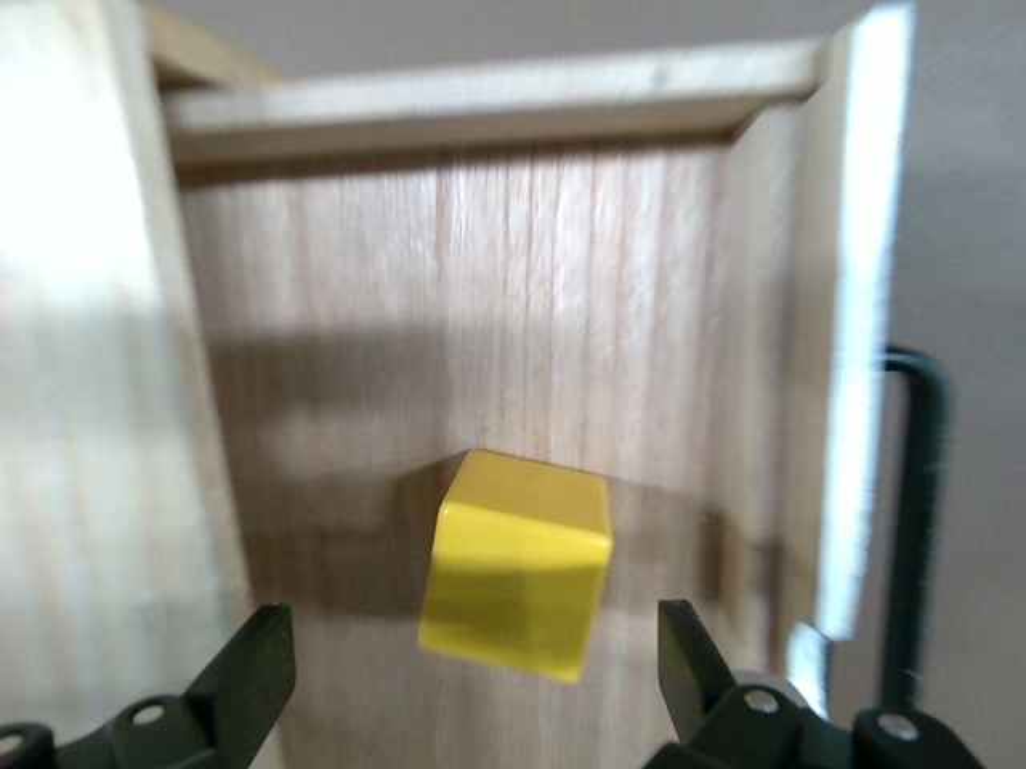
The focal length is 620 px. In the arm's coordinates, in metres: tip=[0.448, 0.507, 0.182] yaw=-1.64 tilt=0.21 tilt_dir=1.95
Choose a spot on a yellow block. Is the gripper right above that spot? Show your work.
Yellow block: at (521, 551)
Where the gripper would land: (476, 612)
Offset right in the image ≈ 0.013 m
Offset up in the image ≈ 0.019 m
Image right, in the arm's axes = (cos(yaw), sin(yaw)) = (cos(-1.64), sin(-1.64)) = (-0.069, -0.998)
Image up, in the arm's axes = (-sin(yaw), cos(yaw)) = (0.998, -0.069)
Move = offset right * image right + offset up * image up = 0.013 * (-0.069, -0.998) + 0.019 * (0.998, -0.069) = (0.018, -0.014) m
Goal = tip + move = (0.448, 0.507) + (0.018, -0.014) = (0.466, 0.493) m
Distance to move = sqrt(0.018^2 + (-0.014)^2) = 0.023 m
Lined up (within 0.02 m)? 0.023 >= 0.02, so no
